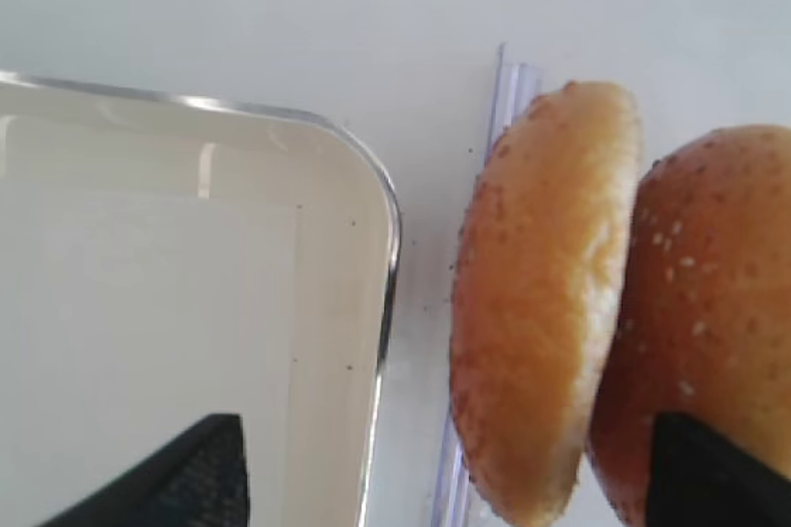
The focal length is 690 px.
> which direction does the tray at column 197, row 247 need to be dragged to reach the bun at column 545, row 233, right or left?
Right
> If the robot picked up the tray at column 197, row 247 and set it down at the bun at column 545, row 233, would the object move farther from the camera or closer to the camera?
Closer
